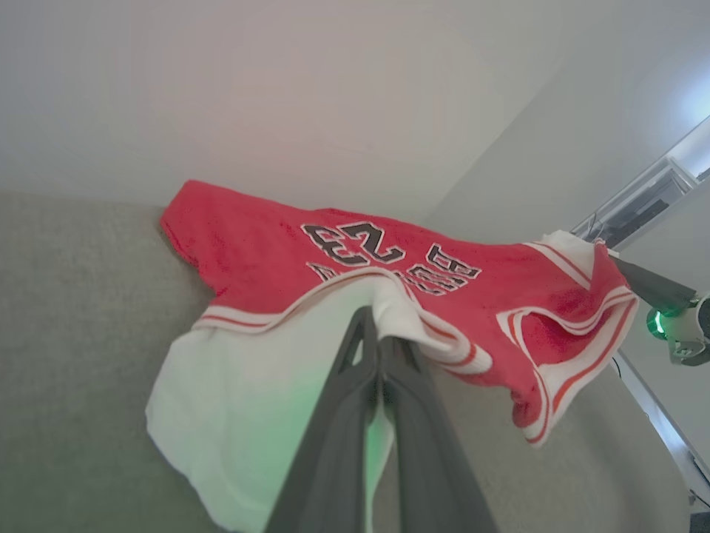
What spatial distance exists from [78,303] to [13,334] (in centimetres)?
3.3

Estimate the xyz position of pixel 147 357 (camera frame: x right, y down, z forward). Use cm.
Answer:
(-11.5, 5.1, 21.1)

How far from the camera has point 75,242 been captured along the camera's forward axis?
0.788 feet

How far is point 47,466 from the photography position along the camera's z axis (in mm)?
160

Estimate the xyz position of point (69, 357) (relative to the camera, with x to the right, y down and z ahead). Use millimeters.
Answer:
(-145, 46, 193)

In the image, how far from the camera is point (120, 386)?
19.5cm

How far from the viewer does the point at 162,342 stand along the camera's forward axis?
0.22 meters

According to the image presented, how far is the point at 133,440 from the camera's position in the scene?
7.11 inches

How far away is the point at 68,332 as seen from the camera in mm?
201

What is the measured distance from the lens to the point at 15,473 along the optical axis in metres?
0.15

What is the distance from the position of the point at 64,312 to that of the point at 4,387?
47 mm

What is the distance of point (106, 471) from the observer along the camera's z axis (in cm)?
16.8

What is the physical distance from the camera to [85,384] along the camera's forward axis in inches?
7.39

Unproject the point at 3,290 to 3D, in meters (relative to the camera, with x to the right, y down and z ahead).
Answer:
(-0.187, 0.013, 0.199)

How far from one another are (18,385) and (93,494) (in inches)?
2.46
